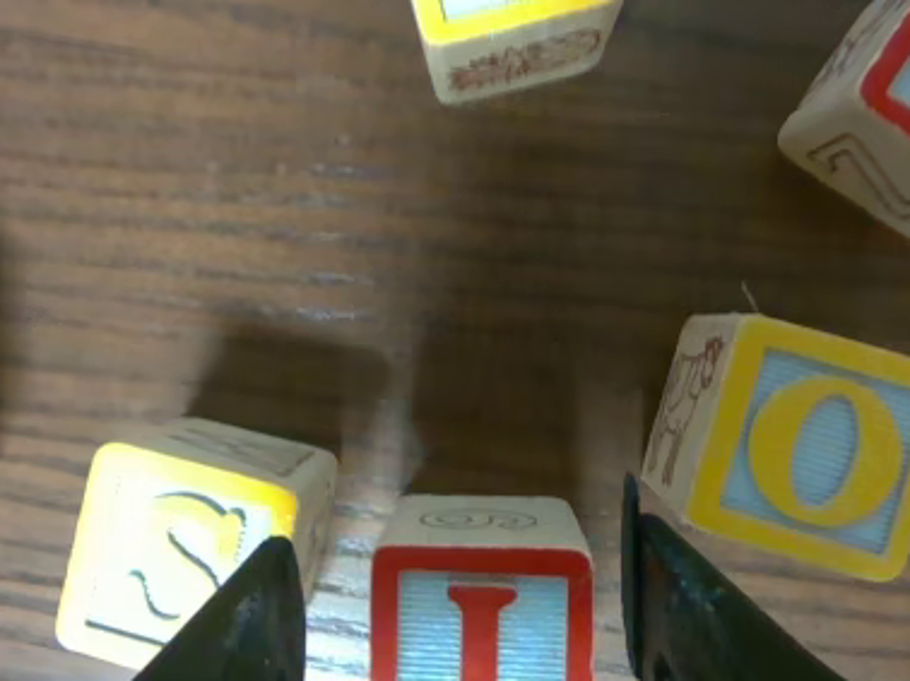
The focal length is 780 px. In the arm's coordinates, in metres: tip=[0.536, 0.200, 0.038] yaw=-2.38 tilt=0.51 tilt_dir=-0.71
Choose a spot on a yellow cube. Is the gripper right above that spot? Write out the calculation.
Yellow cube: pixel (795, 443)
Going straight down, the gripper lands at: (446, 574)
Gap right in the picture: about 0.047 m
Gap up in the picture: about 0.017 m
Picture right, in the arm's axes = (cos(yaw), sin(yaw)) = (cos(-2.38), sin(-2.38)) = (-0.724, -0.690)
Picture up, in the arm's axes = (-sin(yaw), cos(yaw)) = (0.690, -0.724)
Move = gap right * picture right + gap up * picture up = 0.047 * (-0.724, -0.690) + 0.017 * (0.690, -0.724) = (-0.022, -0.045) m
New position = tip + move = (0.536, 0.200) + (-0.022, -0.045) = (0.514, 0.155) m
Distance to move = sqrt((-0.022)^2 + (-0.045)^2) = 0.050 m
Lined up (within 0.02 m)? 0.050 >= 0.02, so no
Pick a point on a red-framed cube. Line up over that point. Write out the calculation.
Red-framed cube: pixel (485, 566)
Going straight down, the gripper lands at: (446, 574)
Gap right in the picture: about 0.005 m
Gap up in the picture: about 0.001 m
Picture right, in the arm's axes = (cos(yaw), sin(yaw)) = (cos(-2.38), sin(-2.38)) = (-0.724, -0.690)
Picture up, in the arm's axes = (-sin(yaw), cos(yaw)) = (0.690, -0.724)
Move = gap right * picture right + gap up * picture up = 0.005 * (-0.724, -0.690) + 0.001 * (0.690, -0.724) = (-0.003, -0.004) m
New position = tip + move = (0.536, 0.200) + (-0.003, -0.004) = (0.533, 0.196) m
Distance to move = sqrt((-0.003)^2 + (-0.004)^2) = 0.005 m
Lined up before the move (within 0.02 m)? 0.005 < 0.02, so yes
